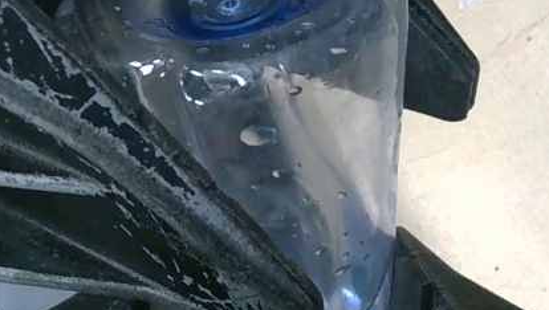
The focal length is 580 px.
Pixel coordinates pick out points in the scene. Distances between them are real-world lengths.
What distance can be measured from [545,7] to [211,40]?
1.107 ft

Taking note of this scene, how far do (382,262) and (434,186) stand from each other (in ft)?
0.951

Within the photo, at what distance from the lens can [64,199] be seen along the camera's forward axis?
0.089 m

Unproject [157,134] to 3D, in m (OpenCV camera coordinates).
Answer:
(-0.015, -0.003, 0.074)

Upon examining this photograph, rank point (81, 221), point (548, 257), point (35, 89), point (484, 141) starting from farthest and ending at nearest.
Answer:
1. point (484, 141)
2. point (548, 257)
3. point (81, 221)
4. point (35, 89)

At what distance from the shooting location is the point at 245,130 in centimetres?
9.3

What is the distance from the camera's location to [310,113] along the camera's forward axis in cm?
9.3

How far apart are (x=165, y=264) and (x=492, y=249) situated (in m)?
0.319

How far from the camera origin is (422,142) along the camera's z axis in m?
0.407

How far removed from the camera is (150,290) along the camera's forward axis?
0.285ft

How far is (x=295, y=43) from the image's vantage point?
91 millimetres

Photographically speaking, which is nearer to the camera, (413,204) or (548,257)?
(548,257)

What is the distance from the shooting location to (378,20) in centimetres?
9.6

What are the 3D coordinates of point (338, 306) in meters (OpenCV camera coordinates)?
(0.013, 0.031, 0.116)

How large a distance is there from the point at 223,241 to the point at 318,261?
39mm

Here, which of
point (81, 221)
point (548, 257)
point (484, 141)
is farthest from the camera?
point (484, 141)

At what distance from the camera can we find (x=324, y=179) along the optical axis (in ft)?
0.332

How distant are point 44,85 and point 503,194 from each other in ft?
1.118

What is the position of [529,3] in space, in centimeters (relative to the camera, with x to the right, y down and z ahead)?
(16.8, -10.0, 37.3)

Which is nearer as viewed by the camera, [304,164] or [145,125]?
[145,125]

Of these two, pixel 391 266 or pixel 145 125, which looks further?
pixel 391 266

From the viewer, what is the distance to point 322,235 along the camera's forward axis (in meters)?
0.107

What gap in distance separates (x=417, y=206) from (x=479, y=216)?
0.046 meters
